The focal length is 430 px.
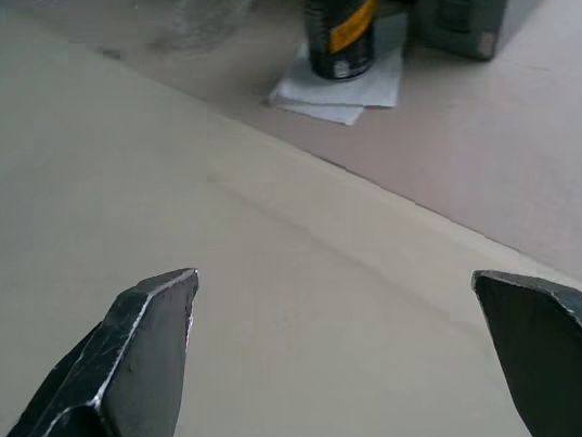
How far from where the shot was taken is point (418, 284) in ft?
0.78

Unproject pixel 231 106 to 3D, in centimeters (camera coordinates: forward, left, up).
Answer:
(35.3, 4.8, 9.1)

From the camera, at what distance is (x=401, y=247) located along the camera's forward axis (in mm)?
253

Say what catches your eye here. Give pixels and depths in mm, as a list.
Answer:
- white napkin (338,87): 344 mm
- dark can (338,26): 317 mm

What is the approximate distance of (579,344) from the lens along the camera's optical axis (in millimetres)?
64

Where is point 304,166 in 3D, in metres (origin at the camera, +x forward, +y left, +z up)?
(0.303, -0.010, 0.037)

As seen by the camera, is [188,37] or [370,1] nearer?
[370,1]

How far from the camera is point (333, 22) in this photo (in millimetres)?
316

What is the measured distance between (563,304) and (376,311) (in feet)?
0.54

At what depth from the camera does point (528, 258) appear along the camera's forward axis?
235 mm

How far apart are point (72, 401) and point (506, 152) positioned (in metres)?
0.29

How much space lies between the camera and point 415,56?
0.35m

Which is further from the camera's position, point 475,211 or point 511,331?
point 475,211

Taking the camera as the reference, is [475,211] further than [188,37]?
No

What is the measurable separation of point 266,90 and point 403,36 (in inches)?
5.19

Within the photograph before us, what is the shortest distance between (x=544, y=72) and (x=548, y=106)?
0.04 metres

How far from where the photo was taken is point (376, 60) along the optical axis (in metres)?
0.36

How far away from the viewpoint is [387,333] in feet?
0.73
